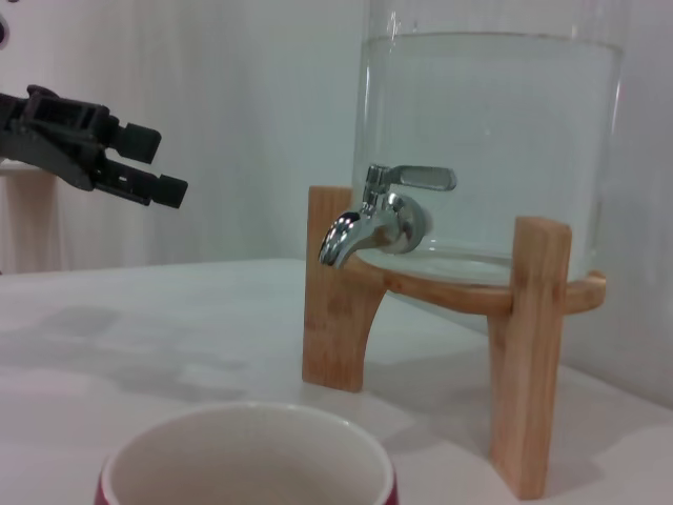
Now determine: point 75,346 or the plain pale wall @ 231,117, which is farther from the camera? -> The plain pale wall @ 231,117
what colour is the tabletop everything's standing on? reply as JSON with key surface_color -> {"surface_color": "white"}
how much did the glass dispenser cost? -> Can't tell from a photo.
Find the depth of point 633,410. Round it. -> 46 cm
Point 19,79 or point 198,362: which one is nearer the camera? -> Point 198,362
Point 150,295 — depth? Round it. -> 68 cm
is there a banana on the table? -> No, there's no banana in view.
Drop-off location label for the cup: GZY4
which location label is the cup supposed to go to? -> GZY4
